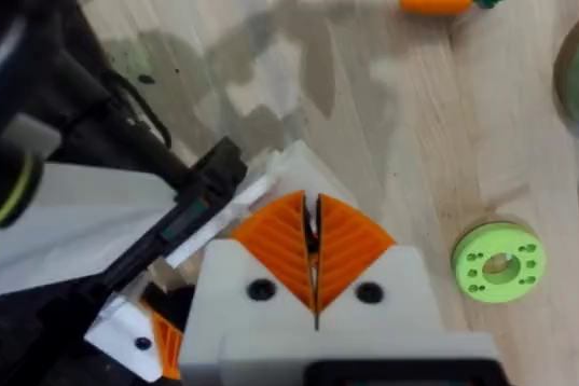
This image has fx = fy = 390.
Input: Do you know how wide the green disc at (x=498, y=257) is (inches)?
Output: 3.5in.
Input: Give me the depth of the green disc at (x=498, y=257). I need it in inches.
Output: 16.3in.
